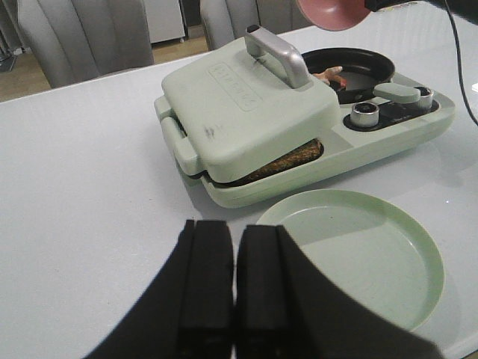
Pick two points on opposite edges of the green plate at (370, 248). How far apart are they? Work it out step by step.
Physical size ≈ 17.0 cm
Edge pixels: (300, 193), (438, 301)
Size in pixels = √((438 − 300)² + (301 − 193)²) = 175 px
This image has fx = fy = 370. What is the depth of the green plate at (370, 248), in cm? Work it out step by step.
Distance from the camera = focal length × physical size / size in pixels = 370 × 17.0 / 175 = 35.9 cm
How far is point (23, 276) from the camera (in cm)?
40.4
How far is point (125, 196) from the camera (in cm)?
49.6
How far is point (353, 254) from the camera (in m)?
0.377
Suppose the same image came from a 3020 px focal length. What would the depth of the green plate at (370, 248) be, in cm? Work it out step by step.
Distance from the camera = focal length × physical size / size in pixels = 3020 × 17.0 / 175 = 293.4 cm
